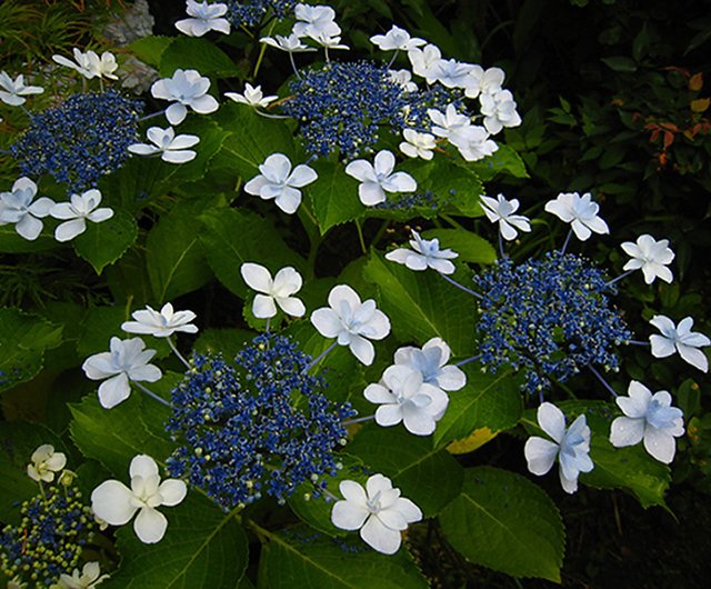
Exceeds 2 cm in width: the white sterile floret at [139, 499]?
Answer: Yes
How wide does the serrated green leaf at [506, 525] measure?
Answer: About 6.2 cm
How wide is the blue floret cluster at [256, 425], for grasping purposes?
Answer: About 7.3 cm
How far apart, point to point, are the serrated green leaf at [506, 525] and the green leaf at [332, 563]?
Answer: About 12.1 cm
